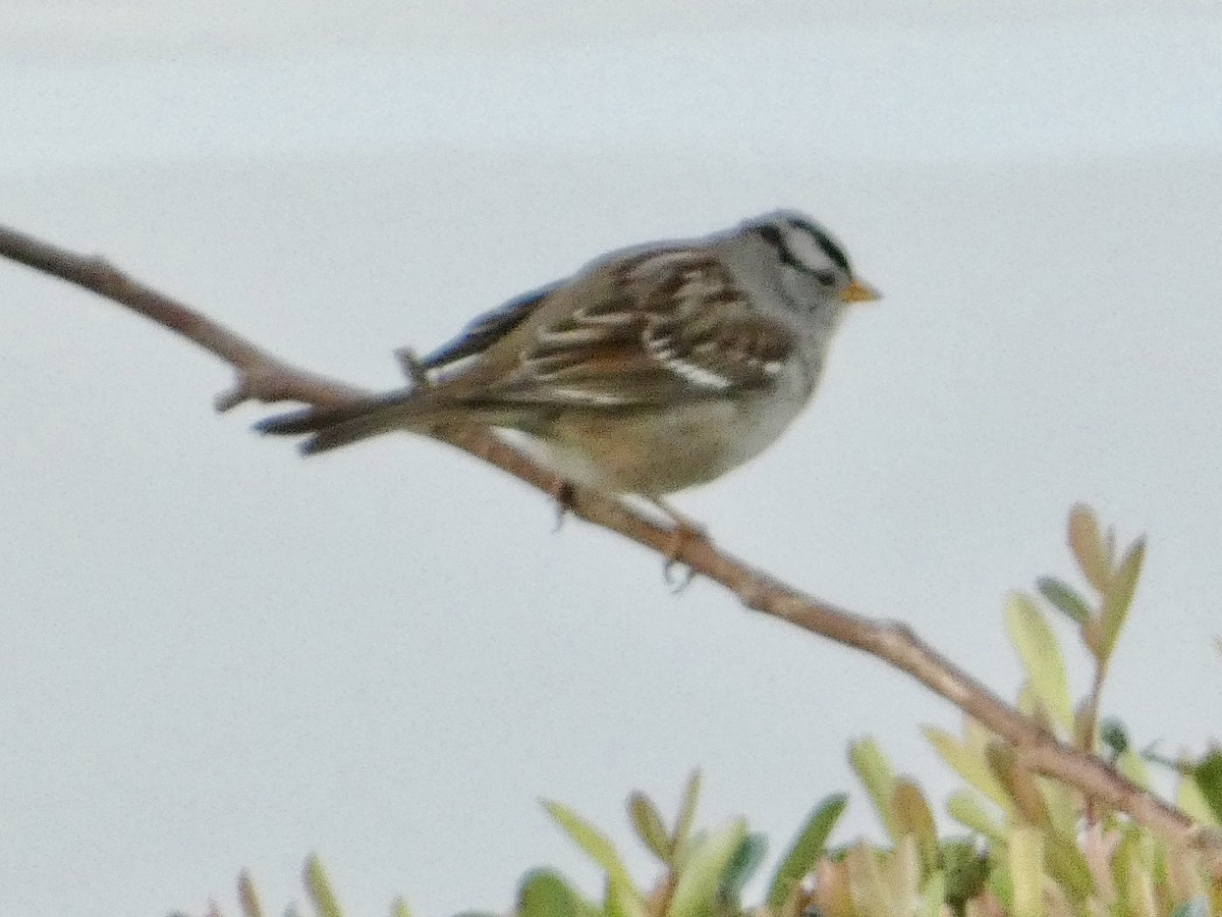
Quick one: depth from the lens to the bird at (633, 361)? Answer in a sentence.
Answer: Measured from the camera, the bird at (633, 361) is 64.1 centimeters away.
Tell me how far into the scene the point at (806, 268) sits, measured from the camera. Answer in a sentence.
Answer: The z-distance from the camera to the point at (806, 268) is 72.6 centimeters.
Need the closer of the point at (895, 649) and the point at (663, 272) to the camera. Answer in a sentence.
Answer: Comparing the point at (895, 649) with the point at (663, 272), the nearer to the camera is the point at (895, 649).
